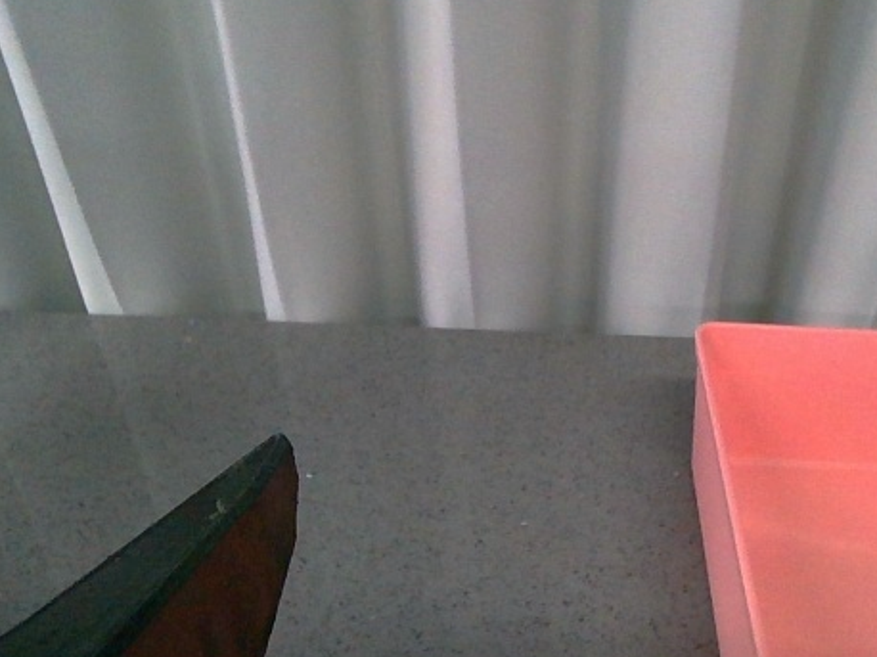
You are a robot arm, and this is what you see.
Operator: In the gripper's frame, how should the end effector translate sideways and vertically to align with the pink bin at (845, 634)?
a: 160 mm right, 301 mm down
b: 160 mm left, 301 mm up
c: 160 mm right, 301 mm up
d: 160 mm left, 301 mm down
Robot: a
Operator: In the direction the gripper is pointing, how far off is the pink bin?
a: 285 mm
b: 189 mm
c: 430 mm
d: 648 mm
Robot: b
